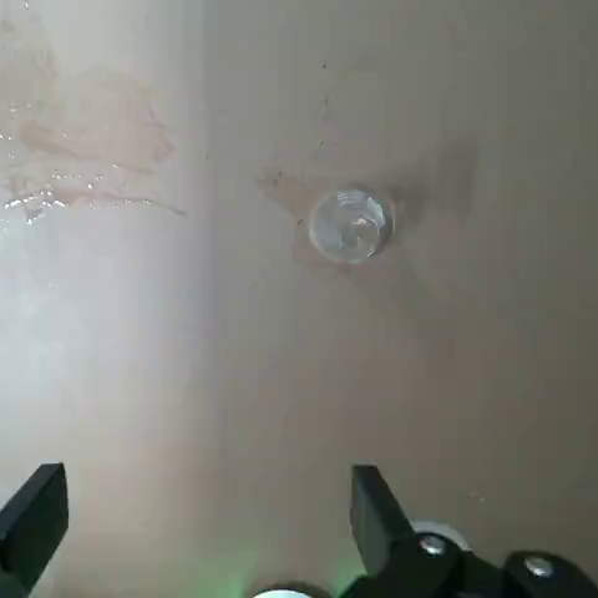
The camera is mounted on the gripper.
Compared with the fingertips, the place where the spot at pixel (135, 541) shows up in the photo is lower.
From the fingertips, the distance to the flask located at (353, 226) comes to 0.45 m.
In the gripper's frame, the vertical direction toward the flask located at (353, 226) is up.
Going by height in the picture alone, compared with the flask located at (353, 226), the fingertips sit lower.
